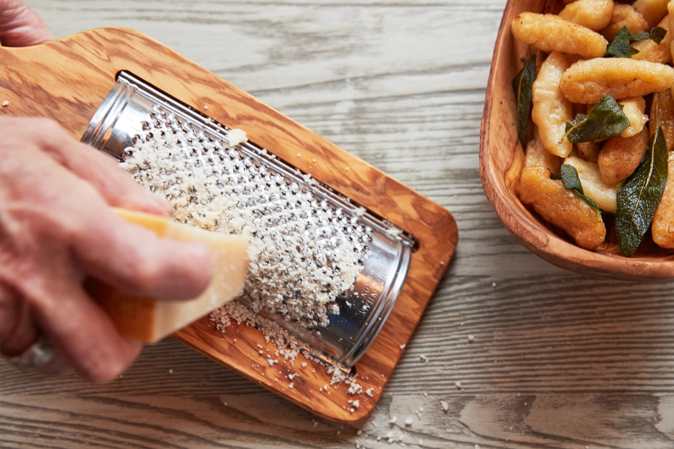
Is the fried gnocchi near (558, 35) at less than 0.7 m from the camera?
Yes.
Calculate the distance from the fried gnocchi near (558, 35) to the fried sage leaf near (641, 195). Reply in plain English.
The 3D distance between the fried gnocchi near (558, 35) and the fried sage leaf near (641, 195) comes to 0.086 m.
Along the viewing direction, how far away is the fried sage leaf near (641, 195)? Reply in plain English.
Seen from the camera, the fried sage leaf near (641, 195) lies at a depth of 0.319 m.
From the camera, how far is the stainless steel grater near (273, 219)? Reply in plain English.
The camera's distance to the stainless steel grater near (273, 219) comes out to 0.346 m.
